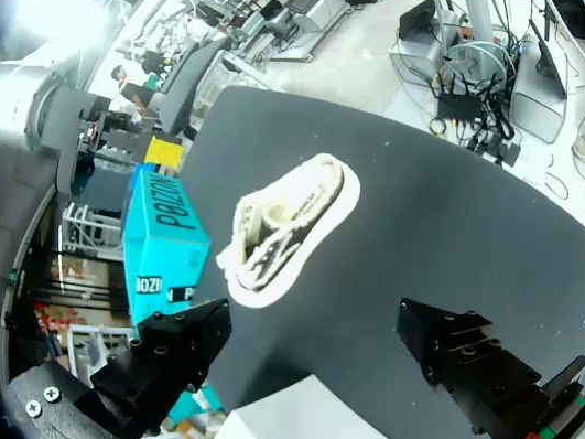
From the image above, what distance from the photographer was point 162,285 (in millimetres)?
473

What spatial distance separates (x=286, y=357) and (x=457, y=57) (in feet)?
3.589

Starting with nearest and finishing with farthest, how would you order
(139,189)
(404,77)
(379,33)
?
(139,189) → (404,77) → (379,33)

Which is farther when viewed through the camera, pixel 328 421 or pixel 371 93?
pixel 371 93

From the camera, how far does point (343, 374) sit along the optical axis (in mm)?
253

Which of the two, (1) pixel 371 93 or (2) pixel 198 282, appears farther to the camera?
(1) pixel 371 93

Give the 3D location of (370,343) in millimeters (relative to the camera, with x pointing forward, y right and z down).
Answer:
(240, 91, 149)

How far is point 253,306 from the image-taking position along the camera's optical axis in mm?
347

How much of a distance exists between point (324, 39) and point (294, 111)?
1.729m

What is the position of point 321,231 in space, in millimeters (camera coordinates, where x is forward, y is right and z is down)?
(302, 37, 15)

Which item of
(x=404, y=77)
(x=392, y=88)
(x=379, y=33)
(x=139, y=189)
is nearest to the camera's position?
(x=139, y=189)

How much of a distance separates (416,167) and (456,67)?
799mm

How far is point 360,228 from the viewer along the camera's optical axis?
11.02 inches

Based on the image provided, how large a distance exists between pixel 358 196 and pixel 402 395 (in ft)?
0.855

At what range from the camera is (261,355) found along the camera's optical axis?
356 mm

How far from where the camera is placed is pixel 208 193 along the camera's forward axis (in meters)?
0.571

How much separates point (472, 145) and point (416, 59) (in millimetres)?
421

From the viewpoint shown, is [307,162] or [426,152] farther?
[307,162]

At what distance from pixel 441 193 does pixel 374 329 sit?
17.6 cm

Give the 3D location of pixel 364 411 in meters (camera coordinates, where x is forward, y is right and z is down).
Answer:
(0.217, 0.087, 0.254)

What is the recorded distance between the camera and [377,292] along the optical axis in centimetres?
24.9

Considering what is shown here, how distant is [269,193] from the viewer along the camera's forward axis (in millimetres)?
292

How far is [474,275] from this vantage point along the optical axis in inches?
7.07
